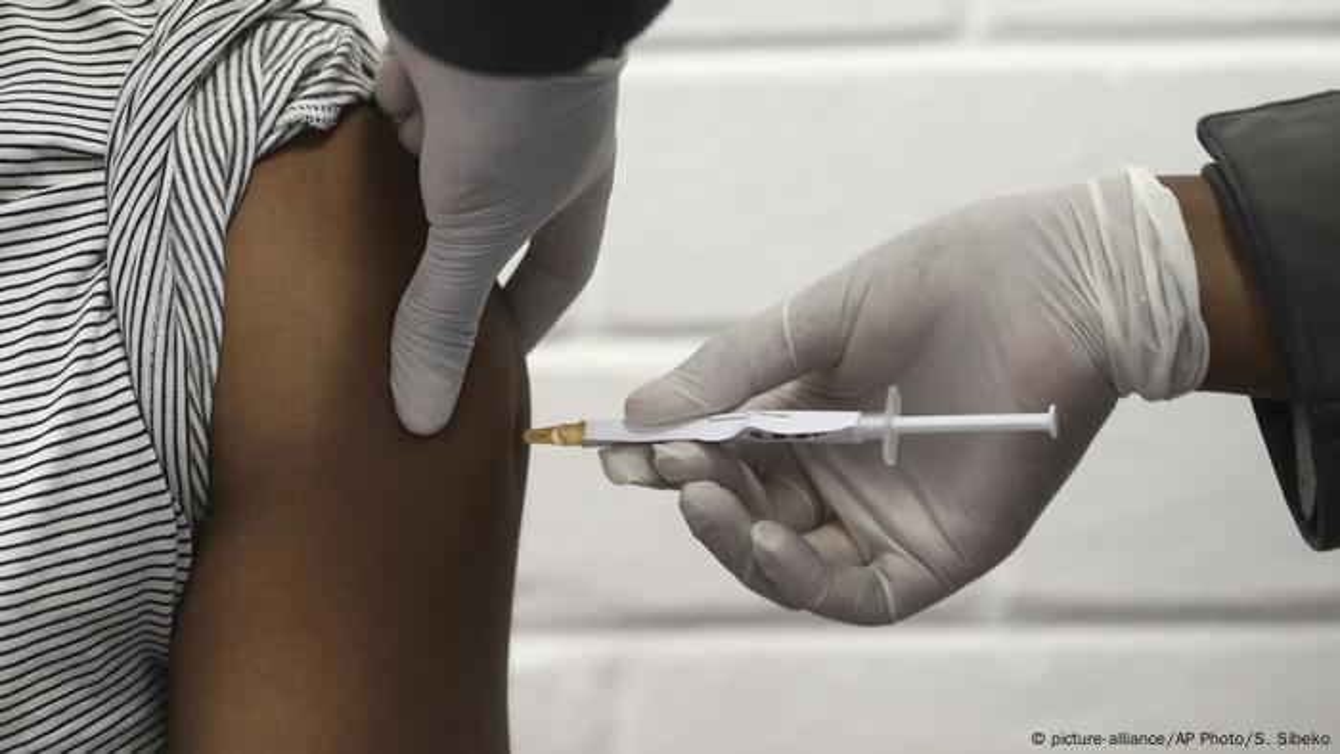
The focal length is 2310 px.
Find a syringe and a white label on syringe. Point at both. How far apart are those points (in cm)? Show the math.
Syringe: at (793, 429), depth ≈ 62.4 cm
White label on syringe: at (730, 427), depth ≈ 63.8 cm
Gap across the image ≈ 1.7 cm
Depth gap = 63.8 − 62.4 = 1.4 cm
Total distance = √(gap across the image² + depth gap²) = √(1.7² + 1.4²) = 2.2 cm
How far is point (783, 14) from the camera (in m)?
0.895
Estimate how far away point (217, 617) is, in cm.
56.6
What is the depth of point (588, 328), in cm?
91.0
